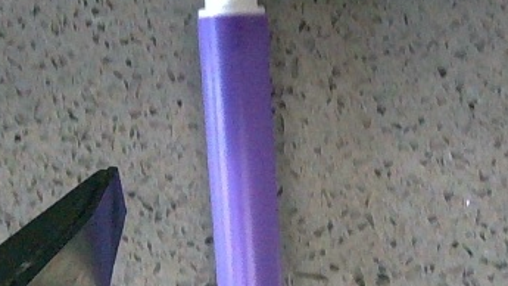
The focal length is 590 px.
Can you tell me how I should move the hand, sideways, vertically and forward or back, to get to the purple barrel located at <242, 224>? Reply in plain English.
The move that takes the tool tip to the purple barrel located at <242, 224>, in its own frame, is 2.2 cm to the left, 2.8 cm down and 2.0 cm forward.
